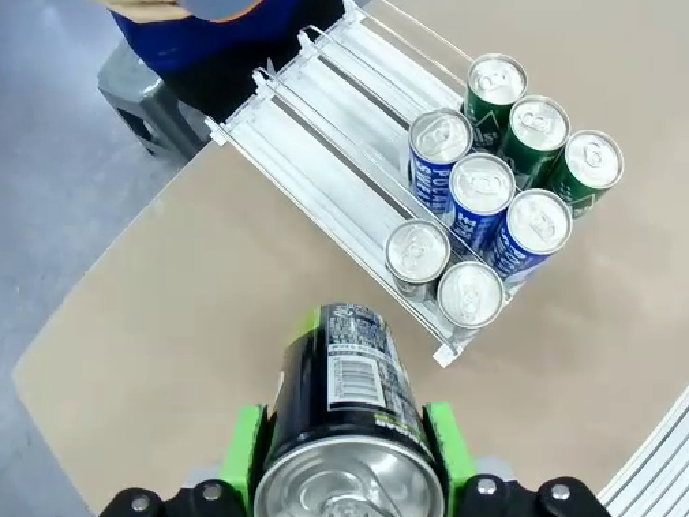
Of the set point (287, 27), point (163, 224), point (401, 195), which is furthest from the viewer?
point (287, 27)

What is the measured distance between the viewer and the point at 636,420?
43.6 centimetres

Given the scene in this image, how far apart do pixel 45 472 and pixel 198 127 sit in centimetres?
132.8

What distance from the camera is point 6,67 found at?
1.910m

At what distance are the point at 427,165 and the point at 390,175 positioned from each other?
0.136m

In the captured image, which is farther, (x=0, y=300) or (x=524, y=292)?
(x=0, y=300)

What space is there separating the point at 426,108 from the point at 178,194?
0.310 metres

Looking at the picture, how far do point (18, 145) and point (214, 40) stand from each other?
1693 millimetres

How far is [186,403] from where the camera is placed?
1.696 ft

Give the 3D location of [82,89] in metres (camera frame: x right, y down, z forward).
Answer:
(-1.086, -0.710, 1.764)

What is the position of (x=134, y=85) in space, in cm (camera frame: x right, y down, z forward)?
(-57.5, -47.9, 121.2)

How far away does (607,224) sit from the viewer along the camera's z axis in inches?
19.07

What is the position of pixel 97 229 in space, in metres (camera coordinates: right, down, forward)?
(-0.876, -0.107, 1.597)

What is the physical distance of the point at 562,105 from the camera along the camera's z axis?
0.519 metres

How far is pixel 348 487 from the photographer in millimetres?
108

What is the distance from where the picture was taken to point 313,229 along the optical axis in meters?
0.534

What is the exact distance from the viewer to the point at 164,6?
11.91 inches

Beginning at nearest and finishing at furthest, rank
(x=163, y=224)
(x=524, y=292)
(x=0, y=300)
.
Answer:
(x=524, y=292)
(x=163, y=224)
(x=0, y=300)

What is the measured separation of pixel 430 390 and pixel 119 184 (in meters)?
1.508

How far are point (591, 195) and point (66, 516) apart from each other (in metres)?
1.811

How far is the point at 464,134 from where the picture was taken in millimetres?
382

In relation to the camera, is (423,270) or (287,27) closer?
(423,270)
